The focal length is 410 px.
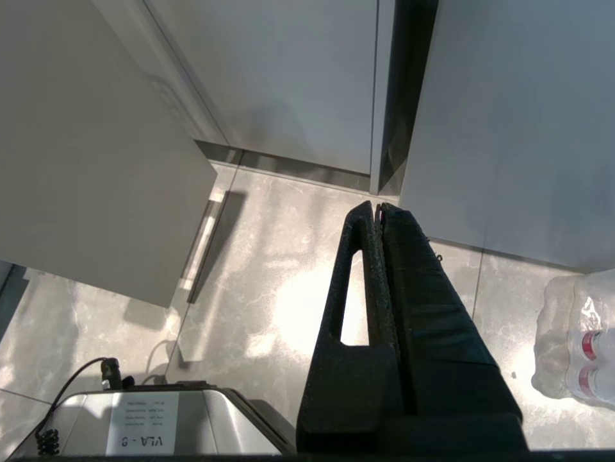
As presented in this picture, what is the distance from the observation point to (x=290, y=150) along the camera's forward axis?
2.588 ft

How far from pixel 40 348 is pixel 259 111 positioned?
2.143 ft

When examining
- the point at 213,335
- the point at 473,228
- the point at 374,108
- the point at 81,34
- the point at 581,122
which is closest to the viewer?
the point at 581,122

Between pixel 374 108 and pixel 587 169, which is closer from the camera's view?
pixel 587 169

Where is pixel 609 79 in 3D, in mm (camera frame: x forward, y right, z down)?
(320, 252, -126)

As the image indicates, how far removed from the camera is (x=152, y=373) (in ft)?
2.71

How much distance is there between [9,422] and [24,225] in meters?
0.61

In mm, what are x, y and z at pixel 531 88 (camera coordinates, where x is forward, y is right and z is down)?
(357, 204, -130)

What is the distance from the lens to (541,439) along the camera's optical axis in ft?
2.28

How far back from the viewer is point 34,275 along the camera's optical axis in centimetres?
91.9

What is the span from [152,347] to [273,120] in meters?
0.50

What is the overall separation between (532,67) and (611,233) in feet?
1.19

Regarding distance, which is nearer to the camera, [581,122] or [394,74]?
[581,122]

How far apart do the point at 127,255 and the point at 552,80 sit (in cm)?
58.1

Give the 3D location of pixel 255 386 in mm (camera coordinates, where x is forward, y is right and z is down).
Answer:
(800, -96, 298)

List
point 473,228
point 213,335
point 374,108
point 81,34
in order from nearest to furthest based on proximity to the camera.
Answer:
point 81,34 < point 374,108 < point 473,228 < point 213,335

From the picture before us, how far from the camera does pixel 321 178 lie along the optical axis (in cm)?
88.6

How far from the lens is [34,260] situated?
0.48 metres

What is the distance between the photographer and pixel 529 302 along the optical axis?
75.3cm

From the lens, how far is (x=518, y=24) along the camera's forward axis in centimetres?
30.4

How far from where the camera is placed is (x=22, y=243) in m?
0.46

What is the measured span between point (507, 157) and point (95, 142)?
1.626ft

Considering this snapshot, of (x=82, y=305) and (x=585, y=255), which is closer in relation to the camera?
(x=585, y=255)
